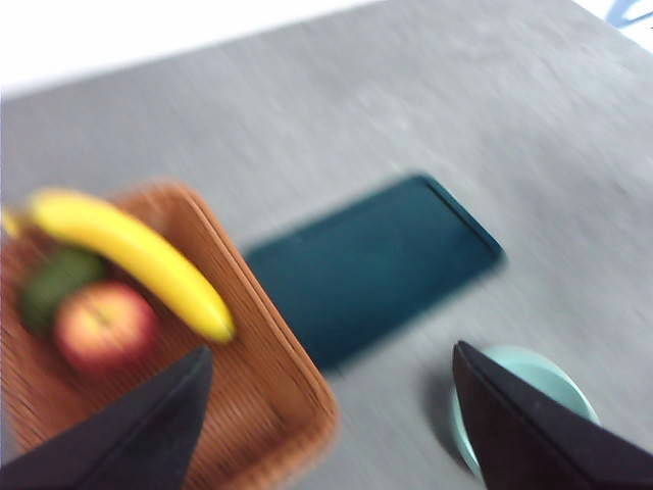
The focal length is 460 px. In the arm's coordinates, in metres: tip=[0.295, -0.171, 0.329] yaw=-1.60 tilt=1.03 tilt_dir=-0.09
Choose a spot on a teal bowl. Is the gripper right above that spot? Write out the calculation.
Teal bowl: at (524, 362)
Where the gripper would land: below the image
Error right in the image ≈ 0.204 m
Error up in the image ≈ 0.132 m
Image right, in the arm's axes = (cos(yaw), sin(yaw)) = (cos(-1.60), sin(-1.60)) = (-0.029, -1.000)
Image up, in the arm's axes = (-sin(yaw), cos(yaw)) = (1.000, -0.029)
Move = error right × image right + error up × image up = 0.204 × (-0.029, -1.000) + 0.132 × (1.000, -0.029) = (0.126, -0.208) m
Target = tip + move = (0.295, -0.171) + (0.126, -0.208) = (0.421, -0.379) m
Length of the move = √(0.126² + (-0.208)²) = 0.243 m
Lined up (within 0.02 m)? 0.243 ≥ 0.02, so no
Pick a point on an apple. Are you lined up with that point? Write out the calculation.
Apple: at (105, 326)
Where the gripper would land: below the image
Error right in the image ≈ -0.153 m
Error up in the image ≈ 0.118 m
Image right, in the arm's axes = (cos(yaw), sin(yaw)) = (cos(-1.60), sin(-1.60)) = (-0.029, -1.000)
Image up, in the arm's axes = (-sin(yaw), cos(yaw)) = (1.000, -0.029)
Move = error right × image right + error up × image up = -0.153 × (-0.029, -1.000) + 0.118 × (1.000, -0.029) = (0.122, 0.150) m
Target = tip + move = (0.295, -0.171) + (0.122, 0.150) = (0.417, -0.021) m
Length of the move = √(0.122² + 0.150²) = 0.193 m
Lined up (within 0.02 m)? 0.193 ≥ 0.02, so no
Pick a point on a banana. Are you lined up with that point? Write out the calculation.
Banana: at (78, 218)
Where the gripper would land: below the image
Error right in the image ≈ -0.191 m
Error up in the image ≈ 0.200 m
Image right, in the arm's axes = (cos(yaw), sin(yaw)) = (cos(-1.60), sin(-1.60)) = (-0.029, -1.000)
Image up, in the arm's axes = (-sin(yaw), cos(yaw)) = (1.000, -0.029)
Move = error right × image right + error up × image up = -0.191 × (-0.029, -1.000) + 0.200 × (1.000, -0.029) = (0.206, 0.185) m
Target = tip + move = (0.295, -0.171) + (0.206, 0.185) = (0.501, 0.014) m
Length of the move = √(0.206² + 0.185²) = 0.277 m
Lined up (within 0.02 m)? 0.277 ≥ 0.02, so no
